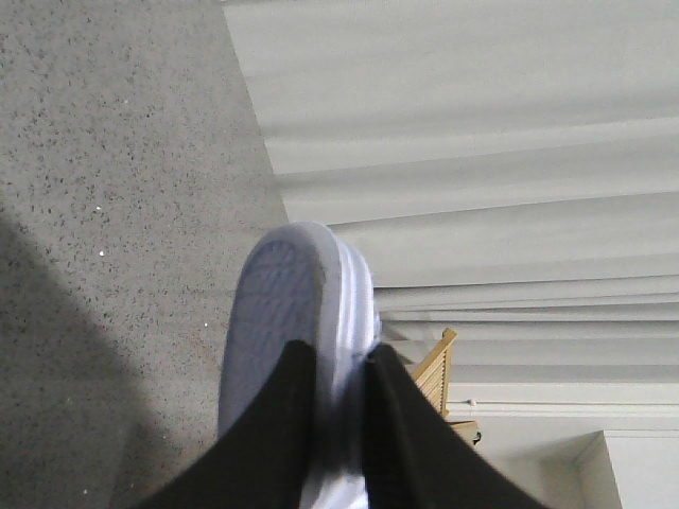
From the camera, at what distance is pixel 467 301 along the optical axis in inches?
40.09

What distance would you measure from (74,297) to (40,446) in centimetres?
7.5

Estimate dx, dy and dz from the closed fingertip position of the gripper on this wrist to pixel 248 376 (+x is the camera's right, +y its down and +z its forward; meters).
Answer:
(-0.028, 0.012, 0.047)

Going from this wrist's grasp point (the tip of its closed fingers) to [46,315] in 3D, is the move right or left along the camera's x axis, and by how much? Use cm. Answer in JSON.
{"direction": "left", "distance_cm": 14.6}

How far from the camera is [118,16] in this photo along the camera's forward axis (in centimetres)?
33.8

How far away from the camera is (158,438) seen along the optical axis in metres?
0.376

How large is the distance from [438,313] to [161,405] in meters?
0.752

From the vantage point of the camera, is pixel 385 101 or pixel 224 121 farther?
pixel 385 101

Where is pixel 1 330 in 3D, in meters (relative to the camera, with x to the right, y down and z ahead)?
(-0.150, 0.043, 0.235)

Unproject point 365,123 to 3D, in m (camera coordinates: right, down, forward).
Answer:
(0.033, -0.141, 0.674)

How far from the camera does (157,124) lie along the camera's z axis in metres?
0.385

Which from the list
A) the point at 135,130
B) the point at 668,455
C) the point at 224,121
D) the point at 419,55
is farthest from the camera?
the point at 668,455

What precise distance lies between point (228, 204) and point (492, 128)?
342 mm

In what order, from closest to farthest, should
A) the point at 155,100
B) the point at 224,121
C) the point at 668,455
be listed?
1. the point at 155,100
2. the point at 224,121
3. the point at 668,455

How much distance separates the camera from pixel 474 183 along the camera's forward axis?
74.6 centimetres

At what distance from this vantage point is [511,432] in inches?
60.30

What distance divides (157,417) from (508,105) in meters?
0.518

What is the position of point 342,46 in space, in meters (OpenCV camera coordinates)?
(0.002, -0.202, 0.567)

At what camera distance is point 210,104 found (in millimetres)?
491

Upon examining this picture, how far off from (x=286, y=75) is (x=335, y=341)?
55.3 centimetres

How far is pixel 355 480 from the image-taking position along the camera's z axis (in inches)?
3.91

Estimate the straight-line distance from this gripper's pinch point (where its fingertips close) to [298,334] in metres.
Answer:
0.020

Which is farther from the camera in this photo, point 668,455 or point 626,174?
point 668,455

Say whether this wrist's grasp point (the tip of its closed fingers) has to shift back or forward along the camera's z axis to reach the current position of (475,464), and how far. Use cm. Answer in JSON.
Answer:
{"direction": "back", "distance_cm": 4.5}

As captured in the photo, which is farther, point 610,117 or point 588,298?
point 588,298

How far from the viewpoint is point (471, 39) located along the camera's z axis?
56.4cm

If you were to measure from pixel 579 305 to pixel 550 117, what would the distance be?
19.69 inches
